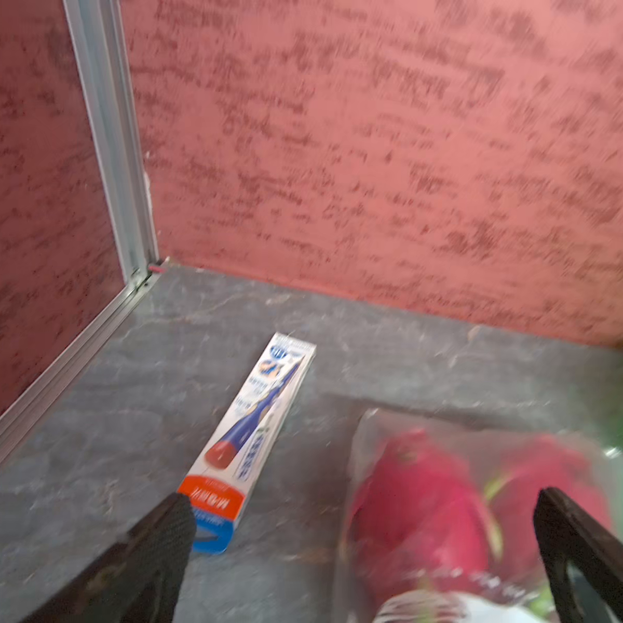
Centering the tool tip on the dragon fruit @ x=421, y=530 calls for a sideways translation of 3 centimetres right.
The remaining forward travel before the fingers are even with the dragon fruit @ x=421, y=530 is 6 centimetres.
